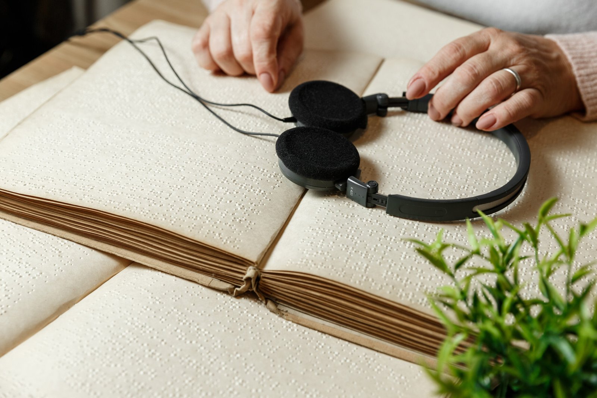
The depth of the headphone ear cup at column 316, row 157 is fifty-five centimetres.
A straight line from the headphone ear cup at column 316, row 157 to the headphone adjustment slider at column 365, row 193 would be five centimetres long.
Measured from the camera, the headphone headband is fifty-two centimetres away.
The depth of the headphone adjustment slider at column 365, row 193 is fifty-three centimetres.
